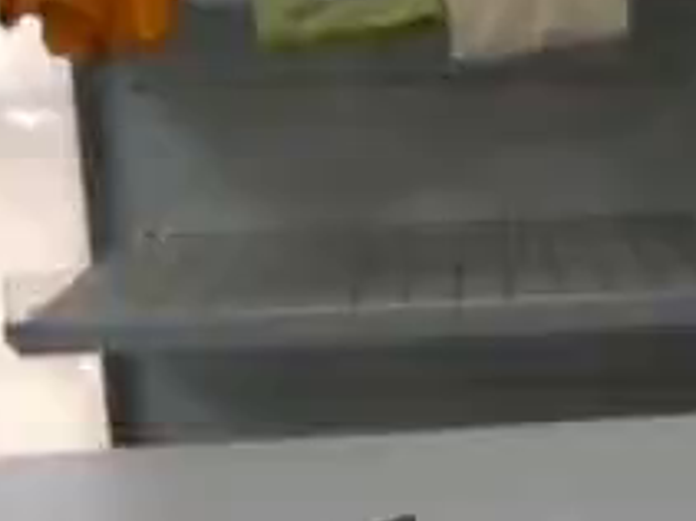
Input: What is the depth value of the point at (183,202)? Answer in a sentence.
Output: Its depth is about 1.62 m.
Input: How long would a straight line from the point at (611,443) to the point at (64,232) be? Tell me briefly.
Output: approx 1.36 m
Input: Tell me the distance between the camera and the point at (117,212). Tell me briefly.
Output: 1.64 m or so.
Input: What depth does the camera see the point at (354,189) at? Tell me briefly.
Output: Estimated at 1.59 m.
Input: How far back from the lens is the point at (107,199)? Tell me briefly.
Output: Roughly 1.63 m from the viewpoint.
